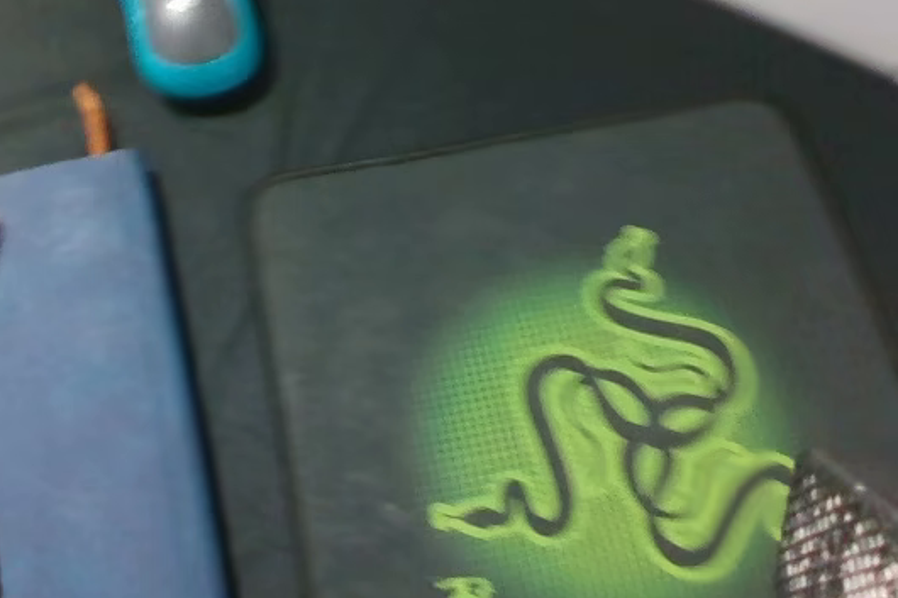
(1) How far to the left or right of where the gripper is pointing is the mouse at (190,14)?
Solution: It comes to 6.6 cm to the left.
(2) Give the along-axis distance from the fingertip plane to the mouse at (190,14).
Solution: 37.2 cm or so.
